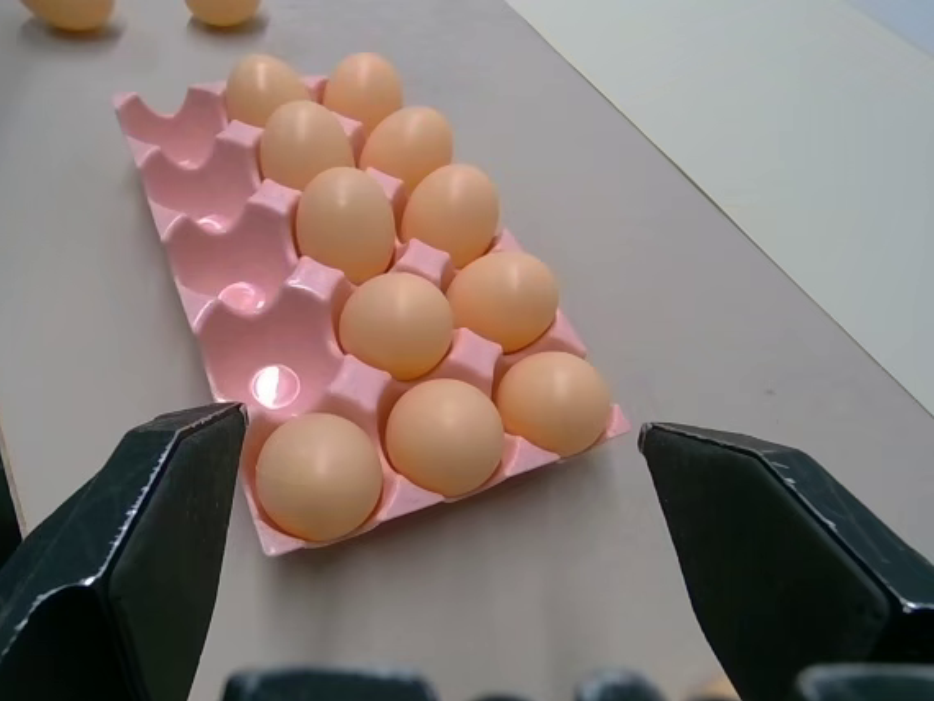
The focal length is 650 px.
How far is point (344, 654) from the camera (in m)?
0.190
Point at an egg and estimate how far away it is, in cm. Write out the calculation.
Location: (553, 400)
Edge pixels: (504, 376), (607, 424)
Size in pixels = √((607 - 504)² + (424 - 376)²) = 114 px
Physical size ≈ 3.8 cm
Distance = focal length · physical size / size in pixels = 650 · 3.8 / 114 = 21.7 cm
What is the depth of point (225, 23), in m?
0.379
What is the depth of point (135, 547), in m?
0.061
